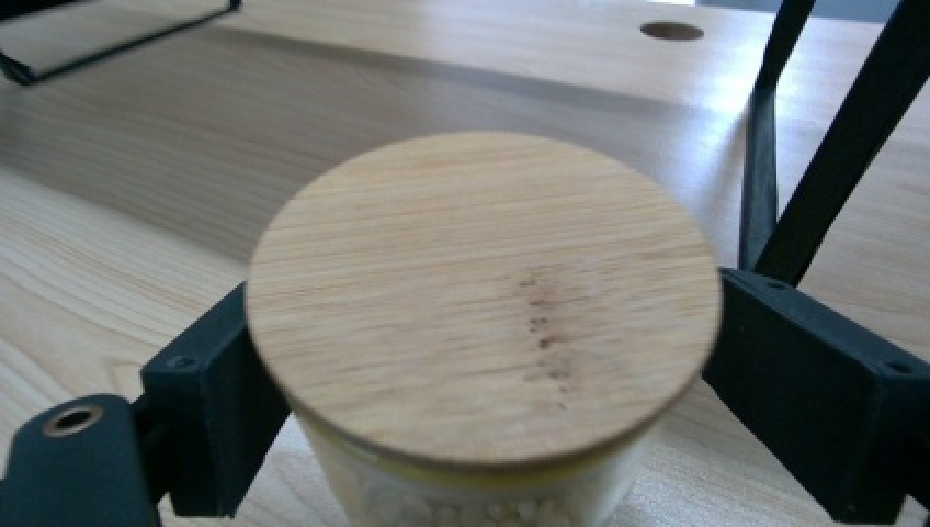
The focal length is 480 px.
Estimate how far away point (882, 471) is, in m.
0.061
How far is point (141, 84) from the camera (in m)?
0.327
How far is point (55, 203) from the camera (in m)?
0.225
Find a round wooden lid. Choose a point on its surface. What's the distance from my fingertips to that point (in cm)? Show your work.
Where the fingertips would meet: pixel (501, 290), depth ≈ 11.2 cm
Round wooden lid: pixel (483, 297), depth ≈ 6.4 cm
Ahead = object depth - fingertip depth = 6.4 - 11.2 = -4.8 cm
Right of the fingertips ≈ -0.6 cm
Down from the fingertips ≈ -0.2 cm
Total distance = √(ahead² + right² + down²) = √((-4.8)² + (-0.6)² + (-0.2)²) = 4.8 cm
